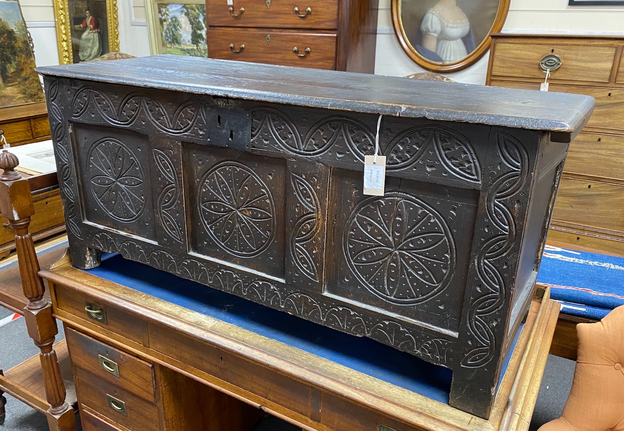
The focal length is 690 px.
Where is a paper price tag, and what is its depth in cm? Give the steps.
Pixel: (374, 175)
Edge pixels: (374, 156), (374, 195)
Size in the image = 195 - 156 = 39 px
True size ≈ 7.2 cm
Depth = focal length * true size / size in the image = 690 * 7.2 / 39 = 127.4 cm
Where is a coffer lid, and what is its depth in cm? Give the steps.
Pixel: (346, 92)
Edge pixels: (39, 70), (590, 115)
Size in the image = sqrt((590 - 39)^2 + (115 - 70)^2) = 553 px
True size ≈ 109.0 cm
Depth = focal length * true size / size in the image = 690 * 109.0 / 553 = 136.0 cm
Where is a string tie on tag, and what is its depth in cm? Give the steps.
Pixel: (377, 140)
Edge pixels: (374, 163), (380, 113)
Size in the image = sqrt((380 - 374)^2 + (163 - 113)^2) = 50 px
True size ≈ 9.0 cm
Depth = focal length * true size / size in the image = 690 * 9.0 / 50 = 124.2 cm
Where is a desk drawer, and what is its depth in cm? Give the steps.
Pixel: (235, 370)
Edge pixels: (149, 333), (317, 405)
Size in the image = sqrt((317 - 149)^2 + (405 - 333)^2) = 183 px
True size ≈ 39.3 cm
Depth = focal length * true size / size in the image = 690 * 39.3 / 183 = 148.2 cm
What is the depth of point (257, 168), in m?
1.405
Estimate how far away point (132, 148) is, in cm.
155.9
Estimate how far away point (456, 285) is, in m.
1.255
